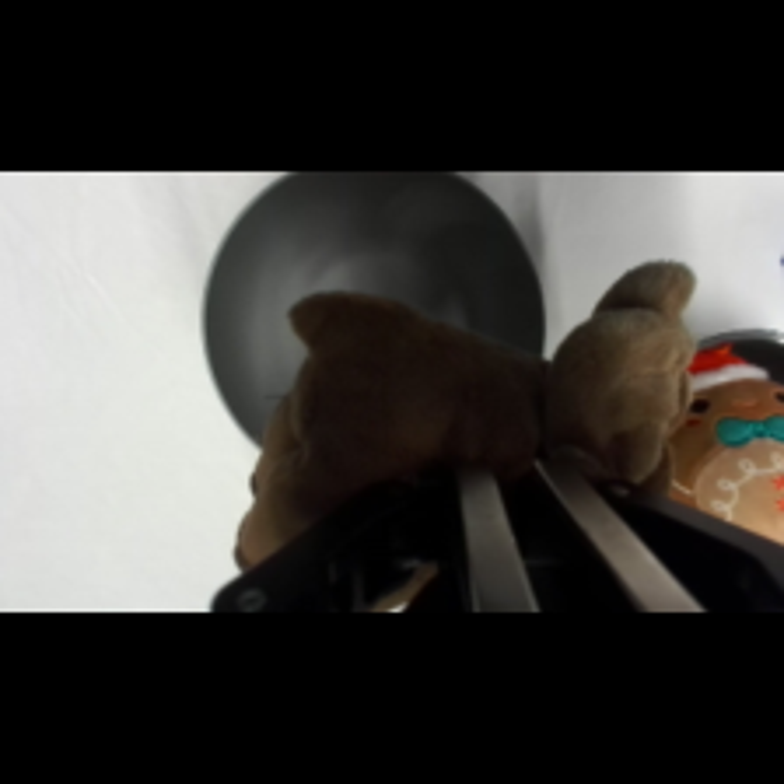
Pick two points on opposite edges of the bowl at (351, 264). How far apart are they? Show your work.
Actual size: about 16.9 cm
Edge pixels: (206, 328), (517, 232)
Size in the image = sqrt((517 - 206)^2 + (328 - 232)^2) = 325 px
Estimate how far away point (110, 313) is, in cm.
27.2
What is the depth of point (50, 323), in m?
0.27
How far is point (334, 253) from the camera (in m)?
0.26
